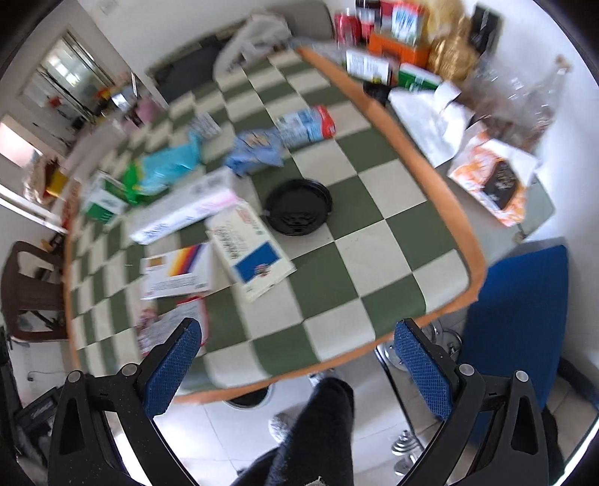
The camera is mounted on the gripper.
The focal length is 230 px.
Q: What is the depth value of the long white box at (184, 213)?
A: 0.325m
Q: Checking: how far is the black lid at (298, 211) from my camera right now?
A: 0.316m
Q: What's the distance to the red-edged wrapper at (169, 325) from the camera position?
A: 0.293m
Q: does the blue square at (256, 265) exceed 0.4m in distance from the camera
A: nope
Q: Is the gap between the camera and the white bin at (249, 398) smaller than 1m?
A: yep
